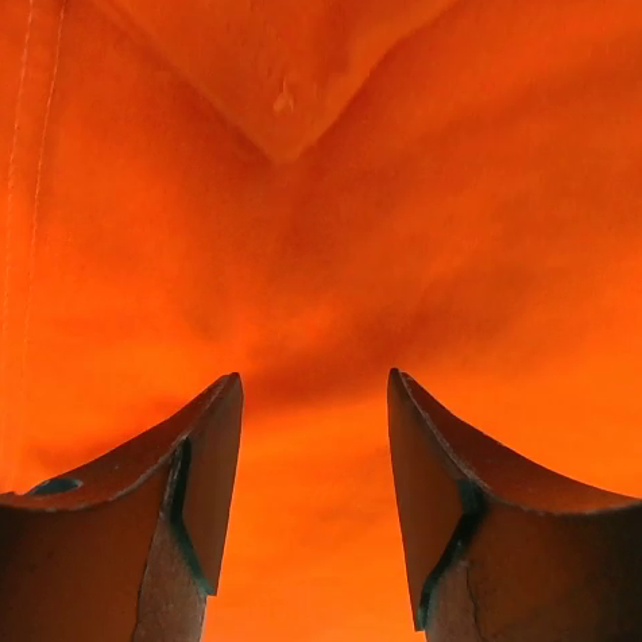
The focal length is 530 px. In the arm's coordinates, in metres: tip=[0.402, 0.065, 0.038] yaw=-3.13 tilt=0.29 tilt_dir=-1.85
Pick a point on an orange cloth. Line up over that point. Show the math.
Orange cloth: at (308, 193)
Where the gripper would land: (305, 334)
Gap right in the image ≈ 0.002 m
Gap up in the image ≈ 0.048 m
Image right, in the arm's axes = (cos(yaw), sin(yaw)) = (cos(-3.13), sin(-3.13)) = (-1.000, -0.012)
Image up, in the arm's axes = (-sin(yaw), cos(yaw)) = (0.012, -1.000)
Move = gap right × image right + gap up × image up = 0.002 × (-1.000, -0.012) + 0.048 × (0.012, -1.000) = (-0.001, -0.048) m
Target = tip + move = (0.402, 0.065) + (-0.001, -0.048) = (0.401, 0.017) m
Length of the move = √((-0.001)² + (-0.048)²) = 0.048 m
Already lined up (within 0.02 m)? 0.048 ≥ 0.02, so no
